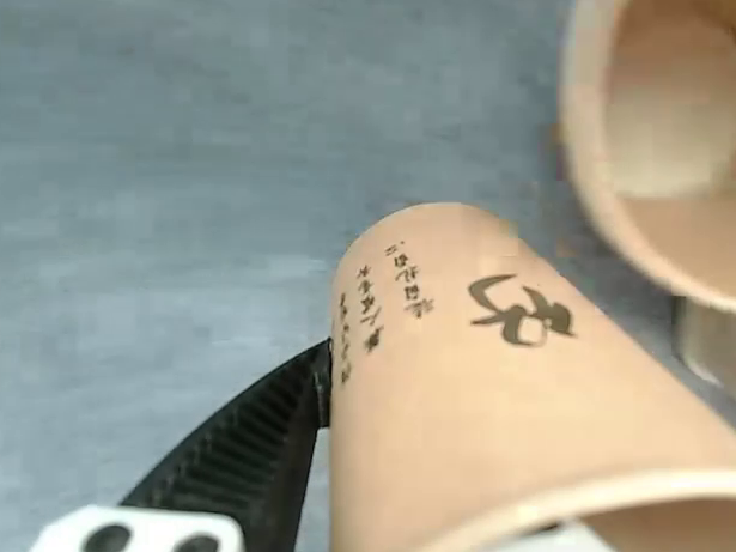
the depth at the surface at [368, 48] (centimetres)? Roughly 16.1 cm from the viewpoint.
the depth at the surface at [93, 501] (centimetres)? Roughly 22.9 cm from the viewpoint.
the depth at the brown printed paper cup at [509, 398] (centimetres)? Roughly 7.6 cm from the viewpoint.
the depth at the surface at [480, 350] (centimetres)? Roughly 8.7 cm from the viewpoint.
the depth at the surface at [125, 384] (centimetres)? Roughly 20.9 cm from the viewpoint.
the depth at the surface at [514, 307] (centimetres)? Roughly 9.5 cm from the viewpoint.
